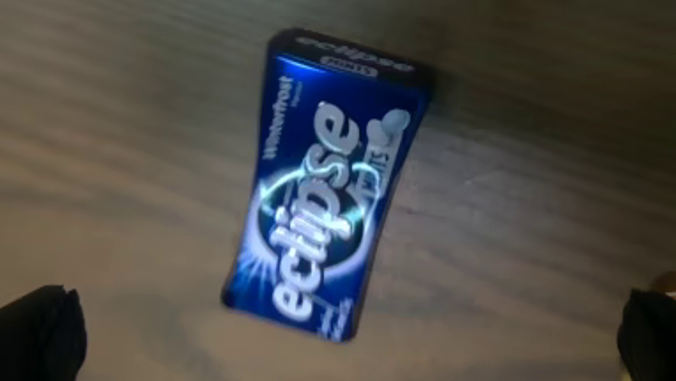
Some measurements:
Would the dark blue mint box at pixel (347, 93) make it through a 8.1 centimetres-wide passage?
yes
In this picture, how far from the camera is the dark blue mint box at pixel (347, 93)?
Close to 14.2 centimetres.
